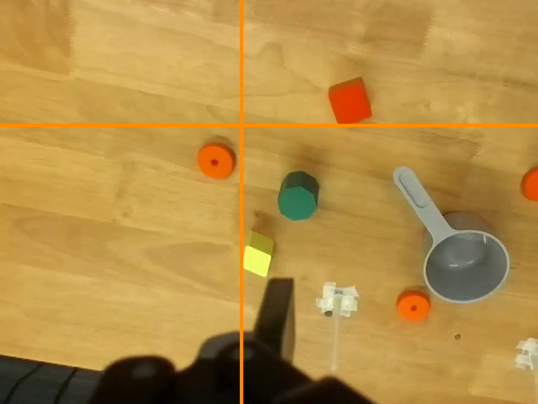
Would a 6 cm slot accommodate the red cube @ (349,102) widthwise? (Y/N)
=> Y.
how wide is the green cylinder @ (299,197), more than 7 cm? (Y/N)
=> N.
